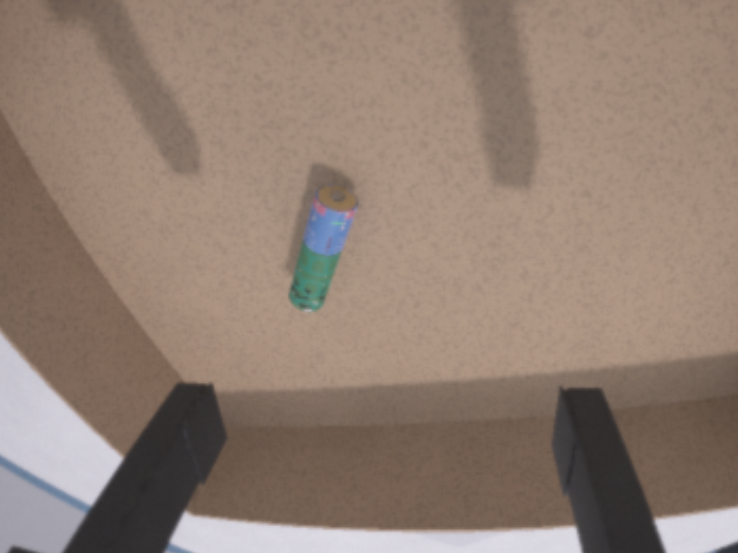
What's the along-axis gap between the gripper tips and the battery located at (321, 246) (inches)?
The battery located at (321, 246): 1.9 inches.
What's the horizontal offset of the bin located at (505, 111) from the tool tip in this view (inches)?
Estimate: 1.3 inches right.
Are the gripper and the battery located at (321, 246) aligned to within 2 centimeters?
no
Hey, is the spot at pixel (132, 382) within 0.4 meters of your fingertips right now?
yes
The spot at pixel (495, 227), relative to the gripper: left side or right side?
My answer: right.
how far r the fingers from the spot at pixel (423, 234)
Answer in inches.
The gap is 2.7 inches.
